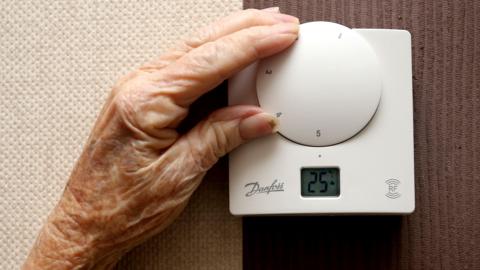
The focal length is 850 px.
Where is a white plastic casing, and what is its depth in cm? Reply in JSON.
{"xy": [336, 122], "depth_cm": 39.5}
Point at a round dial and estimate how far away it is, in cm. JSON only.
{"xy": [321, 85], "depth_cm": 39.1}
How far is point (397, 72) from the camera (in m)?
0.40
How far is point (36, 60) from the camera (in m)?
0.43
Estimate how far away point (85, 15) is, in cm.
42.8
